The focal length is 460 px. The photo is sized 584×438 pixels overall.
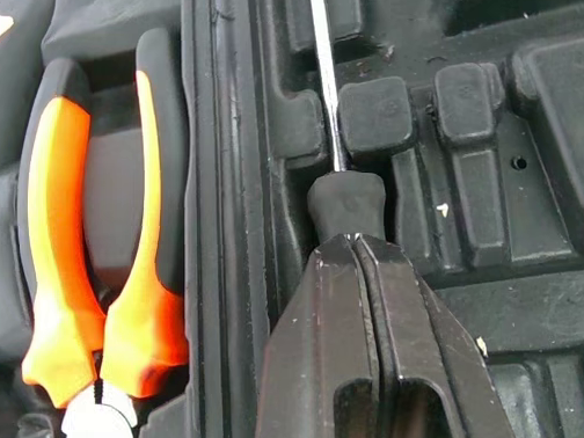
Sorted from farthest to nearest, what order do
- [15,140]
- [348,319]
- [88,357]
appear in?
[15,140] > [88,357] > [348,319]

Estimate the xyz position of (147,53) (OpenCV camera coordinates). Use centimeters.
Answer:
(-4.0, -4.6, 13.1)

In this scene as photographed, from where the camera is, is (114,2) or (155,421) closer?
(155,421)

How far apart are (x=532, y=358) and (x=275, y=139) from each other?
0.253 feet

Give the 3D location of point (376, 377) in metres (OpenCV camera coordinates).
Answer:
(0.013, 0.024, 0.069)

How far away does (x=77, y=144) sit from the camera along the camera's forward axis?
0.453 feet

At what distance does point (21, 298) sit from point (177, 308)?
0.046 meters

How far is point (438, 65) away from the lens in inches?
4.88

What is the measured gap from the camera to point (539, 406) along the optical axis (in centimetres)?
8.7

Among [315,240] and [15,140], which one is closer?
[315,240]

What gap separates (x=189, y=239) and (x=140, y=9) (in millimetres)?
78

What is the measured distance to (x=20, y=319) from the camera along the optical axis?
4.83 inches

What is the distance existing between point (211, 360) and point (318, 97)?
69 mm

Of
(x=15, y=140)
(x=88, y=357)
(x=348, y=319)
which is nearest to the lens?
(x=348, y=319)

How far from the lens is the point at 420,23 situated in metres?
0.125

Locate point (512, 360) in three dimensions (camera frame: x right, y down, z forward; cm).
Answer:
(4.6, 2.9, 9.1)

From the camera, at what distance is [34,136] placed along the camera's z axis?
0.135 metres

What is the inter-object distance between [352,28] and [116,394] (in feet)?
0.364

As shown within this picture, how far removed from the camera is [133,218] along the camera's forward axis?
0.126 metres

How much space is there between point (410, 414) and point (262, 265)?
45 millimetres

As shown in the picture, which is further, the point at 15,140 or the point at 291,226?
the point at 15,140

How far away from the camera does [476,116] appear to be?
0.102m

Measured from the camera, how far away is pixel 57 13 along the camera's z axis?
151 mm
